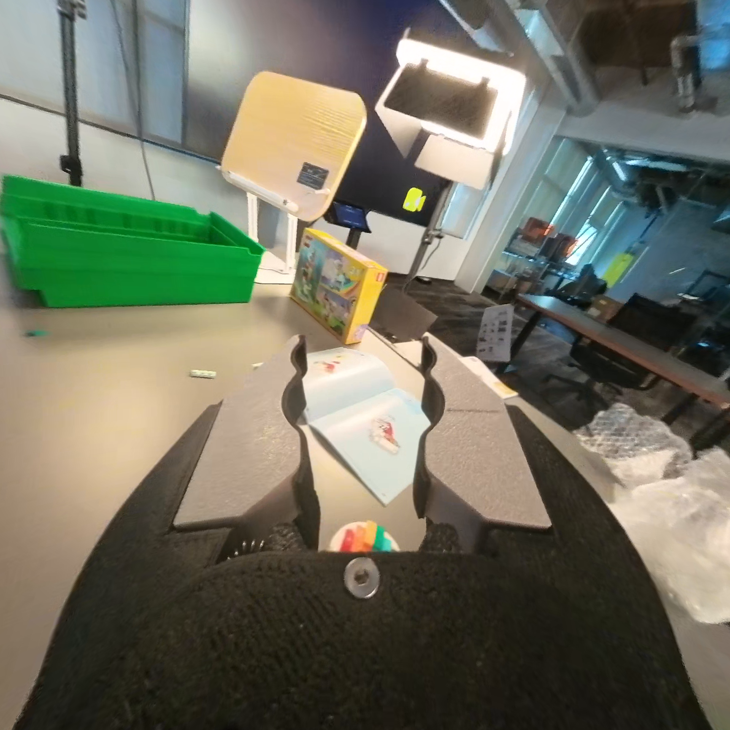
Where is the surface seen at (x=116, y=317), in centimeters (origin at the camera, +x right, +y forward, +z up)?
(-33.2, 41.0, 6.3)

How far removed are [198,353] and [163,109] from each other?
289.0 cm

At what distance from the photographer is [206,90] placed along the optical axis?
1229 mm

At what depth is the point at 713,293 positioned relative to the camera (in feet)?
14.608

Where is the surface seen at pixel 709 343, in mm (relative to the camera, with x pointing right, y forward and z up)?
(4967, 4413, 304)

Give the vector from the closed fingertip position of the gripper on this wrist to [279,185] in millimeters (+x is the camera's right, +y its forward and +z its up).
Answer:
(-181, 493, 366)

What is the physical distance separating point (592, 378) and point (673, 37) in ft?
11.889

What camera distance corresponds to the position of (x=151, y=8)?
196.0 cm

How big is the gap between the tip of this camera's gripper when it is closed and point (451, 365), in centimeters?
5.5

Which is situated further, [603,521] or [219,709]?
[603,521]

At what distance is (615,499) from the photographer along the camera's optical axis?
0.414 meters

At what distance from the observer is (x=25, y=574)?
0.182 m

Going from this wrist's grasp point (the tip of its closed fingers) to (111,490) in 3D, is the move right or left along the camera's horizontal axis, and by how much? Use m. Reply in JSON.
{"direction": "left", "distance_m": 0.193}

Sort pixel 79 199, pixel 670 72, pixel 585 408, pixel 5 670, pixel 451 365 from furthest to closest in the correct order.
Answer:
1. pixel 670 72
2. pixel 585 408
3. pixel 79 199
4. pixel 5 670
5. pixel 451 365

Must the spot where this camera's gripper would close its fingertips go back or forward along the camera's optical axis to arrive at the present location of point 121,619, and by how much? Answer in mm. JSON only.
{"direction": "back", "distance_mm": 104}

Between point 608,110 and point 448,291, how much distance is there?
115.06 inches

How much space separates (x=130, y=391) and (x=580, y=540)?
383 mm

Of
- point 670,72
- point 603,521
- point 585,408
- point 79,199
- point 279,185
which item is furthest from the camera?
point 670,72

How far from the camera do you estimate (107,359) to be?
0.343 meters

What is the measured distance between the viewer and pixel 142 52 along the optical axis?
2.039 metres

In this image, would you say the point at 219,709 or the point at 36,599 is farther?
the point at 36,599

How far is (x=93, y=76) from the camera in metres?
1.971

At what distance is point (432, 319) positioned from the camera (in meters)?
0.689

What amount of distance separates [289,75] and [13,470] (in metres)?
1.764

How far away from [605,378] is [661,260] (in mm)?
4134

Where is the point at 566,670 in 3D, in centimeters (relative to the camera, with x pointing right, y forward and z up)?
(2.7, 4.1, -4.1)

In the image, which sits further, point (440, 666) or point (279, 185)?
point (279, 185)
